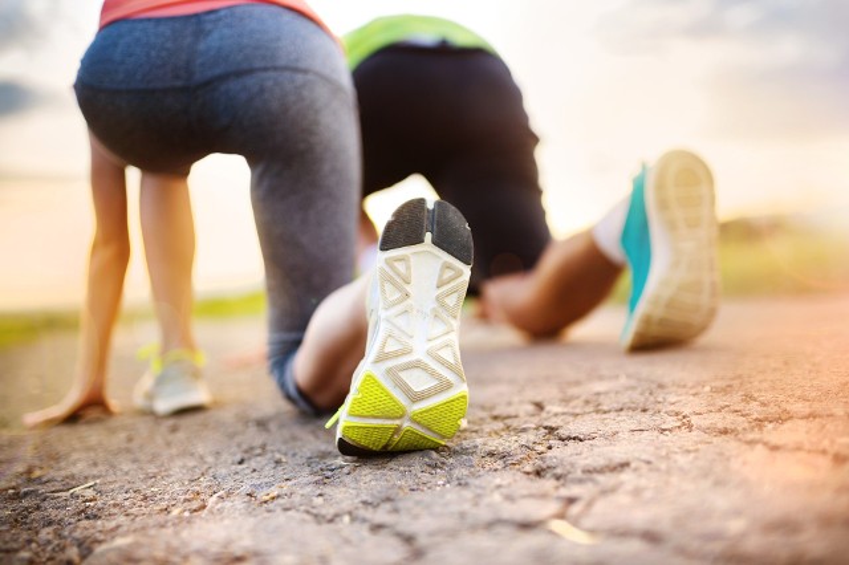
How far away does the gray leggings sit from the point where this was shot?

Depth: 132 cm.

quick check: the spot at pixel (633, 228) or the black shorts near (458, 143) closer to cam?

The spot at pixel (633, 228) is nearer.

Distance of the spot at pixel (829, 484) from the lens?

That's 98 cm.

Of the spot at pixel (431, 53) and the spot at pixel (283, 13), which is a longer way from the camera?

It would be the spot at pixel (431, 53).

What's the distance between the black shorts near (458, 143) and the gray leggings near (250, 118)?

Looks like 67 cm.

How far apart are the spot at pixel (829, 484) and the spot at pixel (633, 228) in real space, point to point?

approx 67 cm

